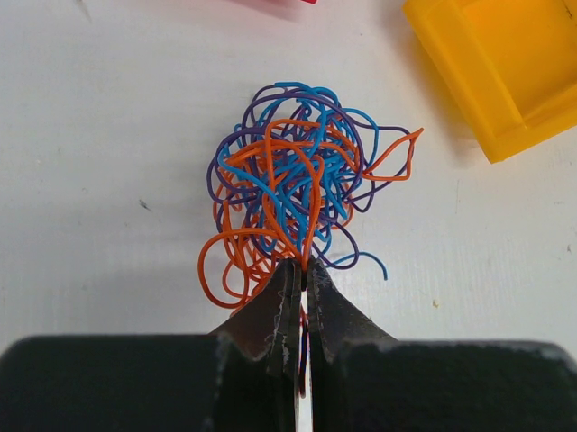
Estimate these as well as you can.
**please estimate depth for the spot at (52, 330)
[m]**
About 0.197 m.

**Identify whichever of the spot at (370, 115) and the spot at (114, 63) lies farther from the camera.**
The spot at (370, 115).

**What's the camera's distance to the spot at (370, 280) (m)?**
About 0.245 m.

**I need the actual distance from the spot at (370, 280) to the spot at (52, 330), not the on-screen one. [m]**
About 0.176 m.

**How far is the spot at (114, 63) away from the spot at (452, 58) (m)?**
About 0.202 m.

